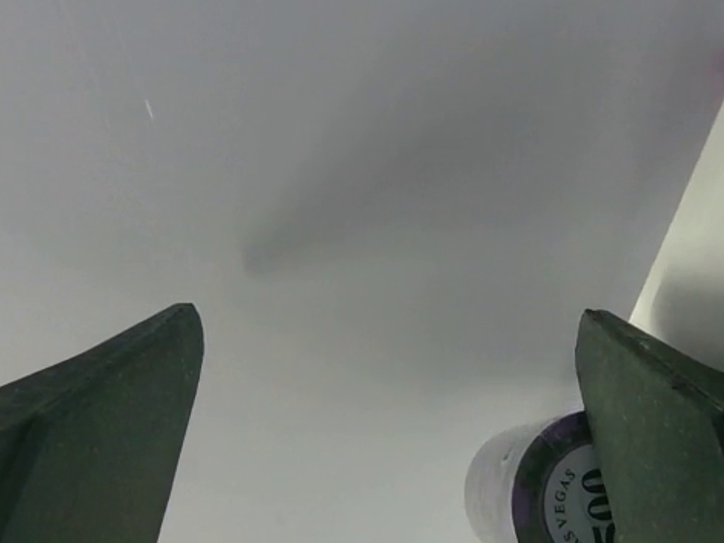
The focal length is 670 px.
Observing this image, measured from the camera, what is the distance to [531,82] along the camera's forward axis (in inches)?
4.77

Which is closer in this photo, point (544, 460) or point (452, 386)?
point (544, 460)

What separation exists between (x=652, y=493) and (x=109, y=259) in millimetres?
117

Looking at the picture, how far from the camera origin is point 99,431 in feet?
0.329

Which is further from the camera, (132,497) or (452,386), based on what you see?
(452,386)

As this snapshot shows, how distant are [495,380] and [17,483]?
136 mm

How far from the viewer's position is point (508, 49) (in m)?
0.117

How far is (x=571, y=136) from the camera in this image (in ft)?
0.426

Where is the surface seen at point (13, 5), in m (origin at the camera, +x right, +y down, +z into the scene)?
(-0.058, -0.044, 0.111)

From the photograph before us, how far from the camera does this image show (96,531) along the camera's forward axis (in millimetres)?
100

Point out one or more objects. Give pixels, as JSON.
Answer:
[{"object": "back wall", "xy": [217, 51]}]

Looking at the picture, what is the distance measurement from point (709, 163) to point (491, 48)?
0.045 meters

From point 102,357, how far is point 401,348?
87mm

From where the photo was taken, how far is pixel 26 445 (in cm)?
8.2

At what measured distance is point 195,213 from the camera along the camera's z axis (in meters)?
0.143

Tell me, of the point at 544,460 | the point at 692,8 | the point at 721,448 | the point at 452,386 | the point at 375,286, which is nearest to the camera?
the point at 721,448

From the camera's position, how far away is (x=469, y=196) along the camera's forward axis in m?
0.141

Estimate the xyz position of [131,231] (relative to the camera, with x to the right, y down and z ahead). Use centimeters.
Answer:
(-4.9, -0.9, 14.5)
